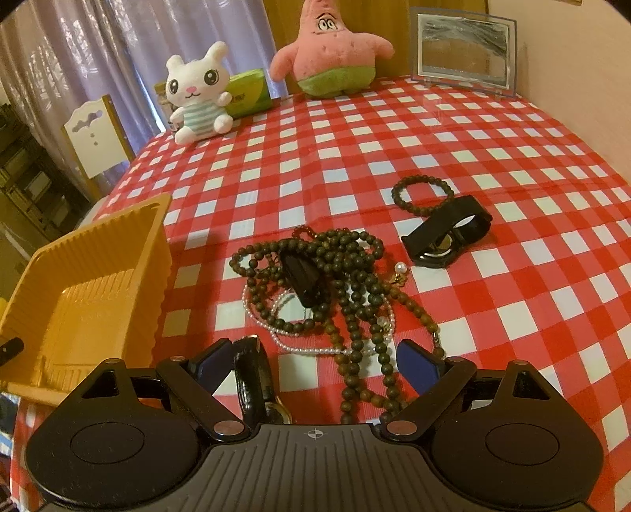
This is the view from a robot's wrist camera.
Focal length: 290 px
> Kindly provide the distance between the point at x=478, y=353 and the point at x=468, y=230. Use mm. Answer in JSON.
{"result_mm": 102}
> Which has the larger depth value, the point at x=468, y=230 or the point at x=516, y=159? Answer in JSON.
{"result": "point at x=516, y=159"}
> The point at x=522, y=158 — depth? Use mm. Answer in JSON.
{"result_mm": 292}
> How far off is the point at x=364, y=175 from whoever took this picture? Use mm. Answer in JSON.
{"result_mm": 320}
